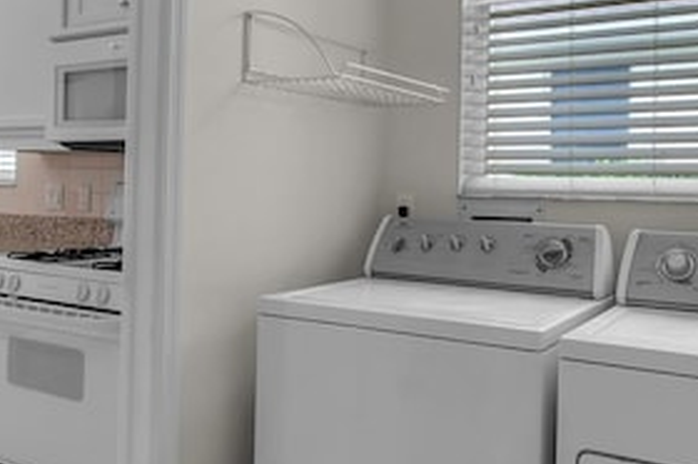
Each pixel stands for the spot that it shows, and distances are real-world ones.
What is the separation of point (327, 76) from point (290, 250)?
1.66 ft

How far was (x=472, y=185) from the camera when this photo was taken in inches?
97.5

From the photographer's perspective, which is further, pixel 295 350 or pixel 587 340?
pixel 295 350

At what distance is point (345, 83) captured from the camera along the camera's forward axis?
7.07ft

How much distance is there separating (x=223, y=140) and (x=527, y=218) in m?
0.97

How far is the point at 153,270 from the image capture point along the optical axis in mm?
1787

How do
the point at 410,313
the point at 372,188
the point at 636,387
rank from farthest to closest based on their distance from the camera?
1. the point at 372,188
2. the point at 410,313
3. the point at 636,387

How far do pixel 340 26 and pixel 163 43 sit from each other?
75 cm

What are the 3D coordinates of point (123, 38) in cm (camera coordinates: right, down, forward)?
(-79, -68, 266)

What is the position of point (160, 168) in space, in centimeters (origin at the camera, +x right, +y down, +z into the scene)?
(-44, -15, 178)

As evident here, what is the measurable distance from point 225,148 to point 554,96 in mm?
1056

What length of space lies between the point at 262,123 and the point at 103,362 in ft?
3.10

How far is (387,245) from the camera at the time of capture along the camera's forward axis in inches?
93.4

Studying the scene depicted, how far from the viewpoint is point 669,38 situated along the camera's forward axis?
7.09 ft

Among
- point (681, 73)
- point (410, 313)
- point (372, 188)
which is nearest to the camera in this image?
point (410, 313)

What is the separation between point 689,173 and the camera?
214cm

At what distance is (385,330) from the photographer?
68.0 inches

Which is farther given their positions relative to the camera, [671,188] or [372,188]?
[372,188]

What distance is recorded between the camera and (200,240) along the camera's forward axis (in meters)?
1.88

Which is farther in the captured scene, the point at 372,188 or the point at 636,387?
the point at 372,188

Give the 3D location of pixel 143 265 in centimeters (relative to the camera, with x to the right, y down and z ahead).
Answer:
(-48, 7, 180)

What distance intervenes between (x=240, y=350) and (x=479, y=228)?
30.1 inches

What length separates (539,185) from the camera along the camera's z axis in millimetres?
2365
